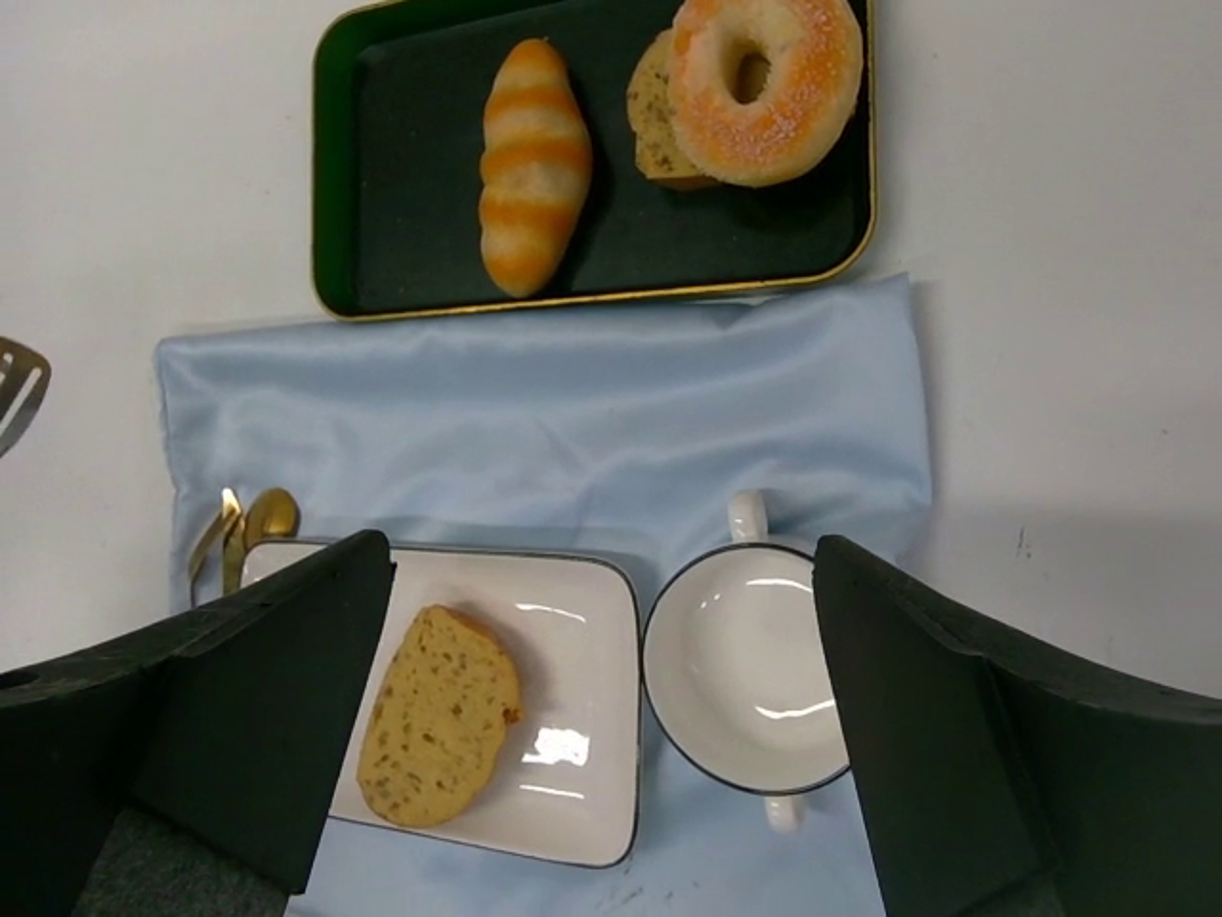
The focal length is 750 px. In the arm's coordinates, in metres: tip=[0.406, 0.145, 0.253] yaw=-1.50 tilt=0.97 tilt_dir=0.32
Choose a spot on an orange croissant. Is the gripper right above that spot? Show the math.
Orange croissant: pixel (537, 163)
Spot straight below the gripper: (768, 517)
Offset right in the image ≈ -0.110 m
Offset up in the image ≈ 0.173 m
Image right, in the arm's axes = (cos(yaw), sin(yaw)) = (cos(-1.50), sin(-1.50)) = (0.071, -0.997)
Image up, in the arm's axes = (-sin(yaw), cos(yaw)) = (0.997, 0.071)
Move = offset right * image right + offset up * image up = -0.110 * (0.071, -0.997) + 0.173 * (0.997, 0.071) = (0.165, 0.122) m
Goal = tip + move = (0.406, 0.145) + (0.165, 0.122) = (0.571, 0.267) m
Length of the move = sqrt(0.165^2 + 0.122^2) = 0.205 m
Lined up (within 0.02 m)? 0.205 >= 0.02, so no
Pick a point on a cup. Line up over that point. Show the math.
Cup: pixel (736, 669)
Spot straight below the gripper: (768, 517)
Offset right in the image ≈ -0.019 m
Offset up in the image ≈ -0.072 m
Image right, in the arm's axes = (cos(yaw), sin(yaw)) = (cos(-1.50), sin(-1.50)) = (0.071, -0.997)
Image up, in the arm's axes = (-sin(yaw), cos(yaw)) = (0.997, 0.071)
Move = offset right * image right + offset up * image up = -0.019 * (0.071, -0.997) + (-0.072) * (0.997, 0.071) = (-0.073, 0.014) m
Goal = tip + move = (0.406, 0.145) + (-0.073, 0.014) = (0.333, 0.159) m
Length of the move = sqrt((-0.073)^2 + 0.014^2) = 0.074 m
Lined up before the move (within 0.02 m)? 0.074 >= 0.02, so no
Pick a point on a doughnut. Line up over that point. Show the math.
Doughnut: pixel (749, 142)
Spot straight below the gripper: (768, 517)
Offset right in the image ≈ -0.001 m
Offset up in the image ≈ 0.157 m
Image right, in the arm's axes = (cos(yaw), sin(yaw)) = (cos(-1.50), sin(-1.50)) = (0.071, -0.997)
Image up, in the arm's axes = (-sin(yaw), cos(yaw)) = (0.997, 0.071)
Move = offset right * image right + offset up * image up = -0.001 * (0.071, -0.997) + 0.157 * (0.997, 0.071) = (0.156, 0.012) m
Goal = tip + move = (0.406, 0.145) + (0.156, 0.012) = (0.562, 0.157) m
Length of the move = sqrt(0.156^2 + 0.012^2) = 0.156 m
Lined up before the move (within 0.02 m)? 0.156 >= 0.02, so no
